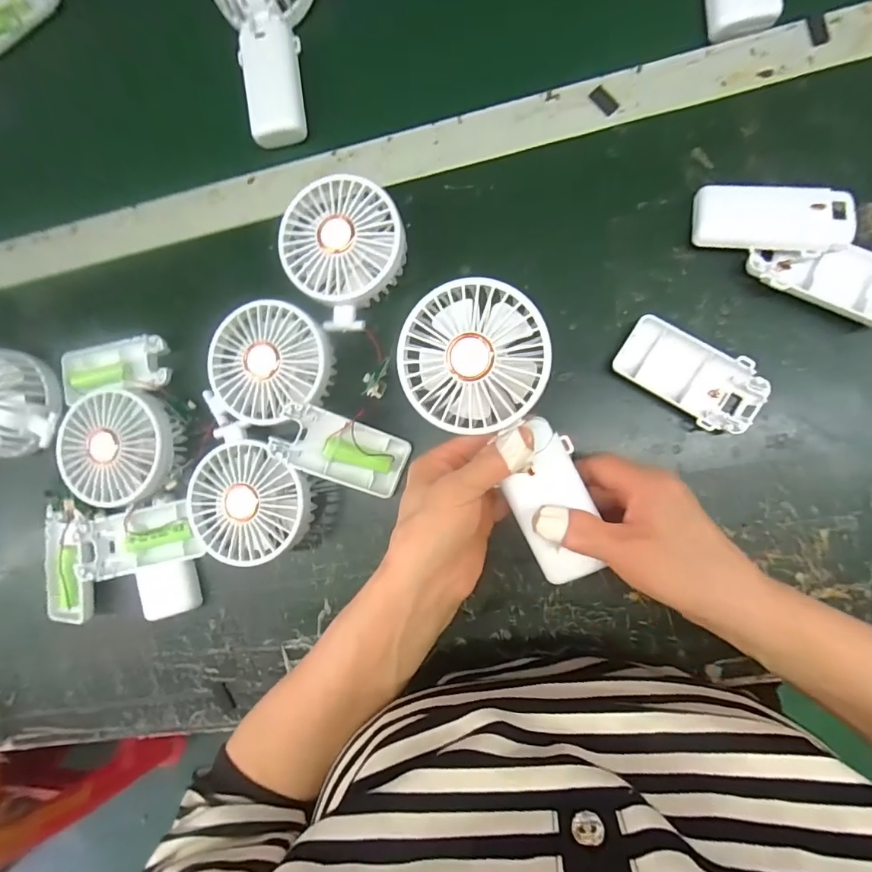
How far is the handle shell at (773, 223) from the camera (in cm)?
31.2
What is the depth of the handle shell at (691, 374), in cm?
31.9
